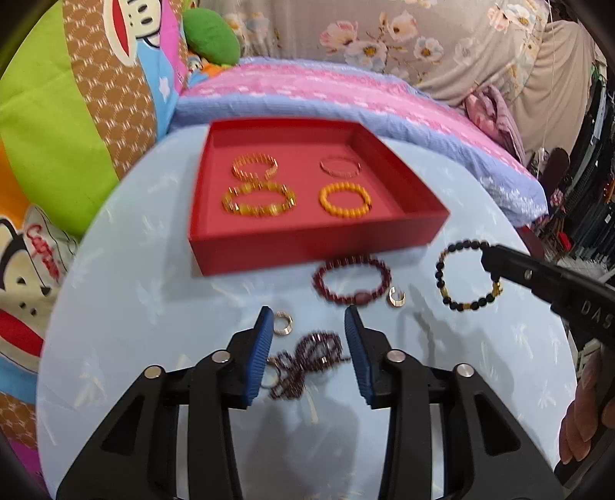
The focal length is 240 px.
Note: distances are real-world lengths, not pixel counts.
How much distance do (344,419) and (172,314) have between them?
149 millimetres

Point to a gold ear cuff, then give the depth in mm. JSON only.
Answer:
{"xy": [396, 298], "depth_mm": 198}

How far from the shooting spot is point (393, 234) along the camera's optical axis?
0.206 metres

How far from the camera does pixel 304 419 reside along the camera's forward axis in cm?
12.8

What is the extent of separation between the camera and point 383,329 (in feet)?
0.585

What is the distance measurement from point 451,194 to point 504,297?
198 millimetres

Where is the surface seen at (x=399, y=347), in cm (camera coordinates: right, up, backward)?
(7.4, -7.9, -16.9)

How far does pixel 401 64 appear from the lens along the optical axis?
2.922 ft

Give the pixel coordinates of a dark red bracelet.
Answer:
[351,279]

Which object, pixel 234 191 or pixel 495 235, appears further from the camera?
pixel 495 235

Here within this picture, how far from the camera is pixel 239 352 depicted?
8.0 cm

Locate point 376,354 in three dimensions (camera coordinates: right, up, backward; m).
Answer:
(0.026, -0.039, -0.079)

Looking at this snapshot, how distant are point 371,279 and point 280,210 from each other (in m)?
0.115

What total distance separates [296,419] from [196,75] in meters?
0.796

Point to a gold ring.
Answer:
(282,325)

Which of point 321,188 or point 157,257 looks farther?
point 321,188

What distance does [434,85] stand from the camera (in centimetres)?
91.8

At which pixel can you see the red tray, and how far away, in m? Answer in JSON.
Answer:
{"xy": [307, 246], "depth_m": 0.187}

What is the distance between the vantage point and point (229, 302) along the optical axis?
17.6 centimetres

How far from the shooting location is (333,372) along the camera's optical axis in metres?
0.153

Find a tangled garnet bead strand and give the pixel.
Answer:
(307, 357)

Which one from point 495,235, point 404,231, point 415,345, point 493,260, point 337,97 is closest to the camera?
point 493,260
